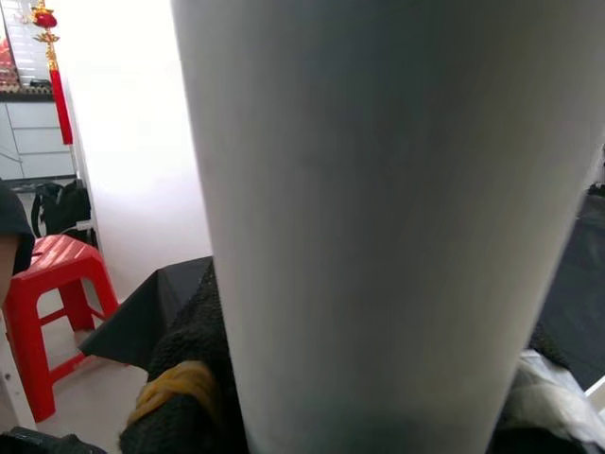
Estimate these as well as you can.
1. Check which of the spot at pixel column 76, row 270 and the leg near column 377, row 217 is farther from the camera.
spot at pixel column 76, row 270
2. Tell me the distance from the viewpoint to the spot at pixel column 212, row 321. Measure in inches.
2.7
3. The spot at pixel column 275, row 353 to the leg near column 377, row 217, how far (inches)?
1.1
